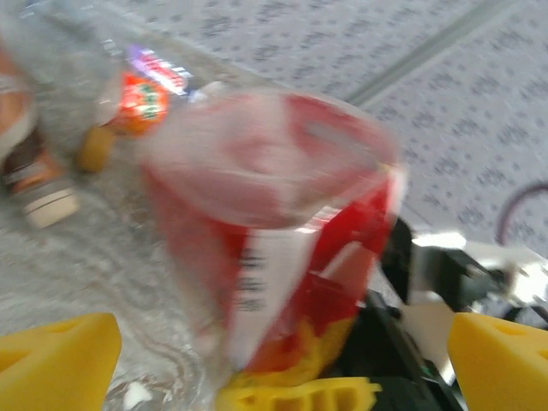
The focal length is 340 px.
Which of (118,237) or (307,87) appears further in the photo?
(307,87)

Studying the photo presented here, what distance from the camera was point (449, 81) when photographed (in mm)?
707

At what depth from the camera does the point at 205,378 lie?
30.3cm

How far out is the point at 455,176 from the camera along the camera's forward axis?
701 mm

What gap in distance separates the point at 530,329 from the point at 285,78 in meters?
0.672

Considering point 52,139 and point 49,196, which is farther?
point 52,139

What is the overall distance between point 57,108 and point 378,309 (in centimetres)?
32.0

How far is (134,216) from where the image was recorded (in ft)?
1.043

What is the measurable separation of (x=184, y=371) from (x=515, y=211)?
650 millimetres

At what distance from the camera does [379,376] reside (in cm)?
16.1

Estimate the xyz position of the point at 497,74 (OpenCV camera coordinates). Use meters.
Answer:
(0.432, -0.259, 0.653)

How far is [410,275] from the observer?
6.09 inches

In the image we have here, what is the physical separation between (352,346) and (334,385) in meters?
0.056

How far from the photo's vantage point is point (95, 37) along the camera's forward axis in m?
0.368

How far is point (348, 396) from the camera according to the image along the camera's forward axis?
0.132 m

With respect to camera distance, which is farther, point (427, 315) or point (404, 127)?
point (404, 127)

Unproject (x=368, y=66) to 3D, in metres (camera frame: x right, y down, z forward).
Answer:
(0.200, -0.309, 0.739)
